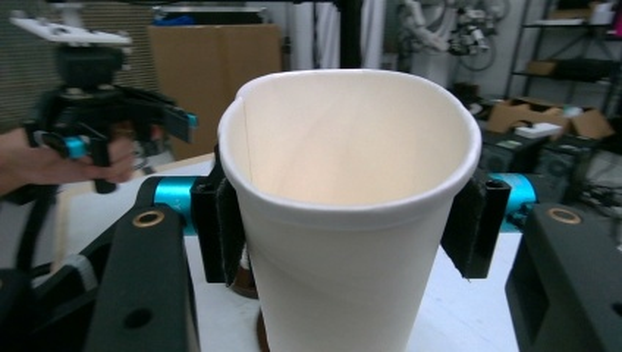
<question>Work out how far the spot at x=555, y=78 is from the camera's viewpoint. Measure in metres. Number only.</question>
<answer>2.68</answer>
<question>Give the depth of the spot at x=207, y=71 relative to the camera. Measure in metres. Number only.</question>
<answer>2.02</answer>
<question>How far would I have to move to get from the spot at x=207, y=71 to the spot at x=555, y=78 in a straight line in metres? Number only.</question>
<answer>2.81</answer>
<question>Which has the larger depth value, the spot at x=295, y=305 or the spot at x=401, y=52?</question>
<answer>spot at x=401, y=52</answer>
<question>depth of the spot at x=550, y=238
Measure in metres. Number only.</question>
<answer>0.06</answer>
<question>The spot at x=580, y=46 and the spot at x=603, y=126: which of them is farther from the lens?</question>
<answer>spot at x=580, y=46</answer>
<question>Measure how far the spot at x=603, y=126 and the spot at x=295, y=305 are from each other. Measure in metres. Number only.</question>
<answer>2.91</answer>
